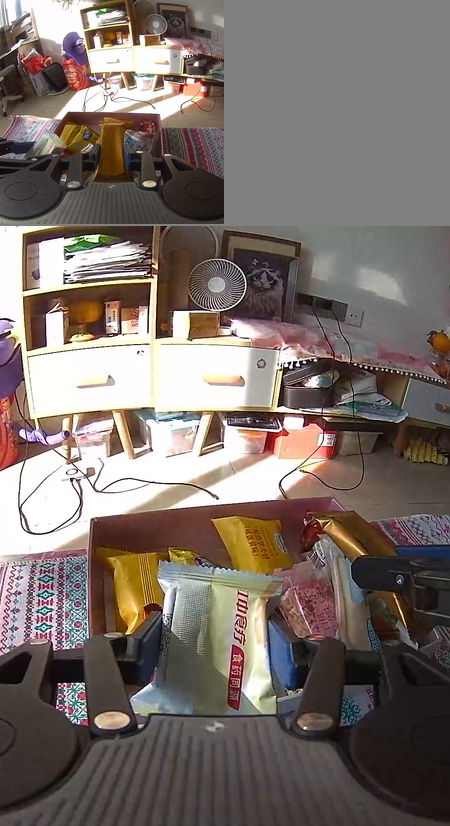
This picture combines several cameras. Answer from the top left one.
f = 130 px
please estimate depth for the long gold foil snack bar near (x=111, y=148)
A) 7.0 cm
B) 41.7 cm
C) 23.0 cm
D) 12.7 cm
D
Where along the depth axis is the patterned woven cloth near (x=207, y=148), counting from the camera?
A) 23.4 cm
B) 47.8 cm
A
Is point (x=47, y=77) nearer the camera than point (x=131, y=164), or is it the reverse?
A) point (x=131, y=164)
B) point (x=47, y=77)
A
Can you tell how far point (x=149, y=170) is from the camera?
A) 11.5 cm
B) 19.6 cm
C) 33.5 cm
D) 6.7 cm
D
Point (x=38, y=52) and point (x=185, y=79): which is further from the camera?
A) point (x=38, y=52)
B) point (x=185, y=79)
A
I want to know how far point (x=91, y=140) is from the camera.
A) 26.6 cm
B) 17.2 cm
A
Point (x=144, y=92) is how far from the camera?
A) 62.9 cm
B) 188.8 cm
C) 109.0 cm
C
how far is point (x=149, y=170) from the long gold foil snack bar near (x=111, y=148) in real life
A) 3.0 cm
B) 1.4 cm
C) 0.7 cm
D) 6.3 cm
D
